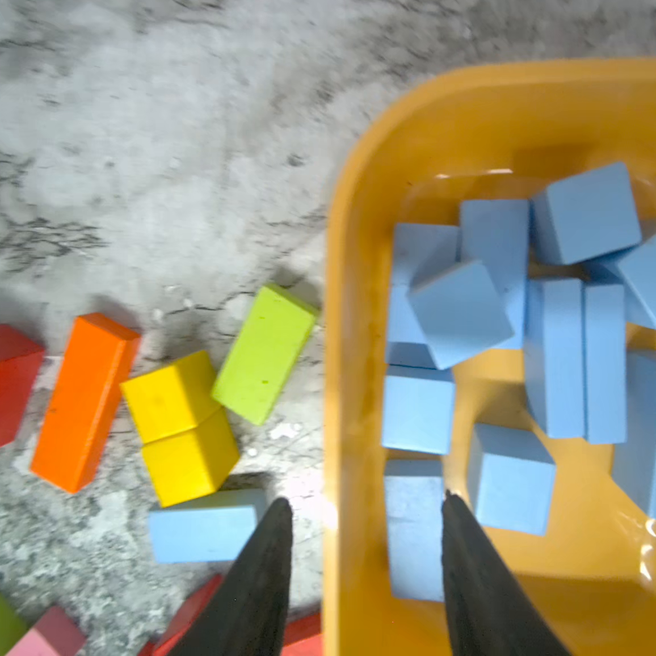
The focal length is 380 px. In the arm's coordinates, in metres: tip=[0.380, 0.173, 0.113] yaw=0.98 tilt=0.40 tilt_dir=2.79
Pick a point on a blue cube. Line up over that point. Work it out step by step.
Blue cube: at (417, 394)
Where the gripper would land: (386, 420)
Error right in the picture ≈ 0.013 m
Error up in the picture ≈ 0.011 m
Picture right, in the arm's axes = (cos(yaw), sin(yaw)) = (cos(0.98), sin(0.98)) = (0.557, 0.830)
Picture up, in the arm's axes = (-sin(yaw), cos(yaw)) = (-0.830, 0.557)
Move = error right · picture right + error up · picture up = 0.013 · (0.557, 0.830) + 0.011 · (-0.830, 0.557) = (-0.002, 0.017) m
Goal = tip + move = (0.380, 0.173) + (-0.002, 0.017) = (0.378, 0.190) m
Length of the move = √((-0.002)² + 0.017²) = 0.017 m
Lined up to begin with (within 0.02 m)? 0.017 < 0.02, so yes
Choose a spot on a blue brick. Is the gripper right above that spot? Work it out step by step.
Blue brick: at (512, 465)
Where the gripper would land: (386, 420)
Error right in the picture ≈ 0.053 m
Error up in the picture ≈ -0.016 m
Picture right, in the arm's axes = (cos(yaw), sin(yaw)) = (cos(0.98), sin(0.98)) = (0.557, 0.830)
Picture up, in the arm's axes = (-sin(yaw), cos(yaw)) = (-0.830, 0.557)
Move = error right · picture right + error up · picture up = 0.053 · (0.557, 0.830) + (-0.016) · (-0.830, 0.557) = (0.043, 0.035) m
Goal = tip + move = (0.380, 0.173) + (0.043, 0.035) = (0.423, 0.208) m
Length of the move = √(0.043² + 0.035²) = 0.055 m
Lined up (within 0.02 m)? 0.055 ≥ 0.02, so no
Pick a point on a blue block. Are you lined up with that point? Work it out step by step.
Blue block: at (584, 210)
Where the gripper would land: (386, 420)
Error right in the picture ≈ 0.076 m
Error up in the picture ≈ 0.081 m
Picture right, in the arm's axes = (cos(yaw), sin(yaw)) = (cos(0.98), sin(0.98)) = (0.557, 0.830)
Picture up, in the arm's axes = (-sin(yaw), cos(yaw)) = (-0.830, 0.557)
Move = error right · picture right + error up · picture up = 0.076 · (0.557, 0.830) + 0.081 · (-0.830, 0.557) = (-0.025, 0.108) m
Goal = tip + move = (0.380, 0.173) + (-0.025, 0.108) = (0.355, 0.281) m
Length of the move = √((-0.025)² + 0.108²) = 0.111 m
Lined up (within 0.02 m)? 0.111 ≥ 0.02, so no
